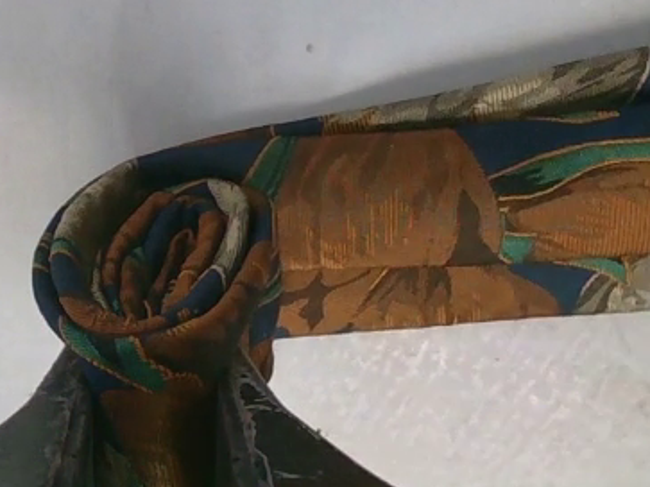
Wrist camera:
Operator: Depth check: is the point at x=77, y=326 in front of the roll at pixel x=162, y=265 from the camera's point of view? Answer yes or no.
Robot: Yes
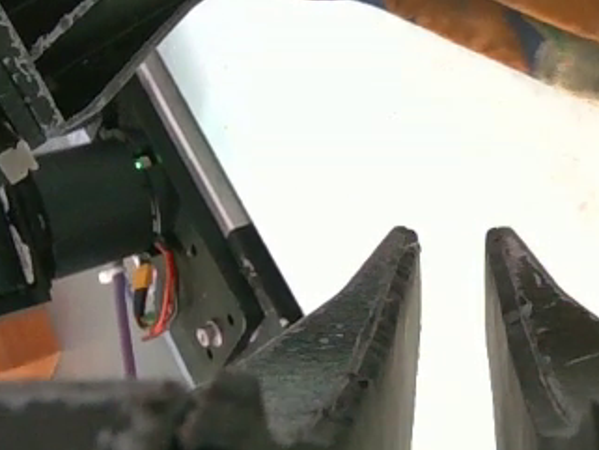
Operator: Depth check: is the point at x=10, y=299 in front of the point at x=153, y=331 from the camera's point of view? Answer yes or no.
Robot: Yes
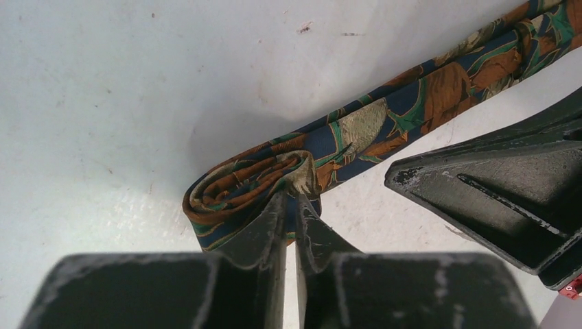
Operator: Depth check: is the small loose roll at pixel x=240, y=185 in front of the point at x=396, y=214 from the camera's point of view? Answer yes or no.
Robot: Yes
